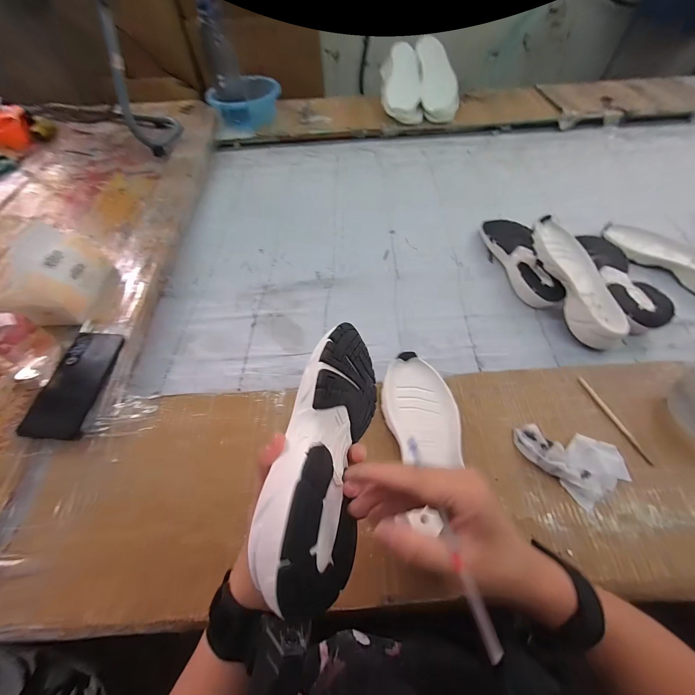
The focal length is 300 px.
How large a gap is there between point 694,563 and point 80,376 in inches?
32.04

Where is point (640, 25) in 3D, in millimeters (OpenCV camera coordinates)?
(1471, -1615, 1529)

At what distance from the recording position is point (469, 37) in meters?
1.794

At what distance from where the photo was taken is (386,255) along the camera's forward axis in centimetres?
65.4

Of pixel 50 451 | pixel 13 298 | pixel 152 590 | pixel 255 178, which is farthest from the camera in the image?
pixel 255 178

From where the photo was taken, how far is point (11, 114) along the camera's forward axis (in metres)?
0.887

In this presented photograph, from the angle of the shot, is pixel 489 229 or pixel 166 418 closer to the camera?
pixel 166 418

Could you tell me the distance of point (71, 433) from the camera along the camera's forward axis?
0.421 meters

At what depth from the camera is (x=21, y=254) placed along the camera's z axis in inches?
18.56

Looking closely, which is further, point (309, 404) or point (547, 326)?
point (547, 326)

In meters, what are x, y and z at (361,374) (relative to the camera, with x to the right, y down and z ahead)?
(0.015, 0.029, 0.320)

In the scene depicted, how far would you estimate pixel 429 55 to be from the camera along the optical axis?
91.7 cm

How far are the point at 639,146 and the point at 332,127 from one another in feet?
2.878

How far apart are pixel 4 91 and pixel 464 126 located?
4.572 ft

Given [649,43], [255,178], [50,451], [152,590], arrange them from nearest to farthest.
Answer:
[152,590]
[50,451]
[255,178]
[649,43]

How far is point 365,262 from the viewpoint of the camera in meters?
0.647

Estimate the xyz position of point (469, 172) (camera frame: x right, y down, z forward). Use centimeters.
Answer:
(33.0, -47.3, 82.4)

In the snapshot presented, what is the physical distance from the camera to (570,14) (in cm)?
167.3

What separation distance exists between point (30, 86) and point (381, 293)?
4.196 ft

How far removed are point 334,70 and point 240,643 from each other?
2481 mm

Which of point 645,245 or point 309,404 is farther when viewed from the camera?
point 645,245

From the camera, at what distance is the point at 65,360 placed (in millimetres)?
467

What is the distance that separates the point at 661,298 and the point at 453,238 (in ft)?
1.214
